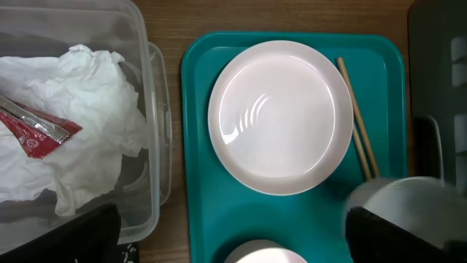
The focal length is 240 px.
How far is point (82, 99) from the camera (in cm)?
23.5
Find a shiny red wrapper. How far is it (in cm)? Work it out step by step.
Pixel: (33, 139)
Edge pixels: (26, 153), (41, 111)
Size in the image = √((41 - 26)² + (153 - 111)²) = 45 px
Physical size ≈ 3.9 cm
Distance from the camera = focal length · physical size / size in the image = 240 · 3.9 / 45 = 20.8 cm
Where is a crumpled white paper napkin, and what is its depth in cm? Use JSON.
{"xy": [80, 102], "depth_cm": 23.5}
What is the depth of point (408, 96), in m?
0.350
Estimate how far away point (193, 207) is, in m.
0.285
